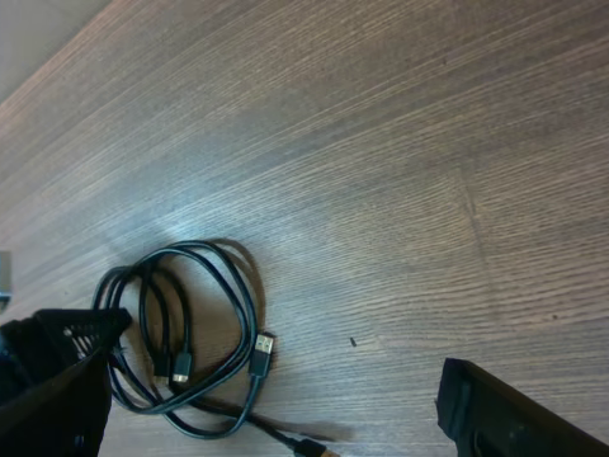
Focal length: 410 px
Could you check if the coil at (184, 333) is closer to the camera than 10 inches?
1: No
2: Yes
1
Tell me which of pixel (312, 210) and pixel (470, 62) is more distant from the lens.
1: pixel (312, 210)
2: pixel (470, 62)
1
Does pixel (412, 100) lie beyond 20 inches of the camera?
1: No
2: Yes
1
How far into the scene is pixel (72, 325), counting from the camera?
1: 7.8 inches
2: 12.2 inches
2
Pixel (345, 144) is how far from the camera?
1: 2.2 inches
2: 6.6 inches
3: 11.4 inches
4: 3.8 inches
3
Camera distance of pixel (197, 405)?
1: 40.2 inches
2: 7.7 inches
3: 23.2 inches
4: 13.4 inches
4
